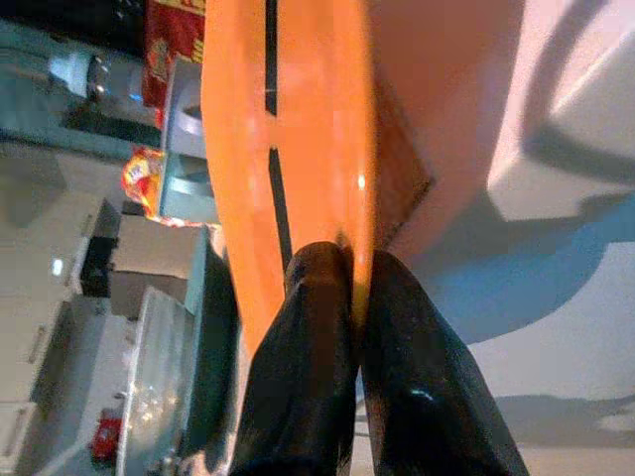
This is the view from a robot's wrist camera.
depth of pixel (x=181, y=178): 39.6 cm
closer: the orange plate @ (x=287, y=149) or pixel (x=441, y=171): Pixel (x=441, y=171)
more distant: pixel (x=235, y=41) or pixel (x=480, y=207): Pixel (x=235, y=41)
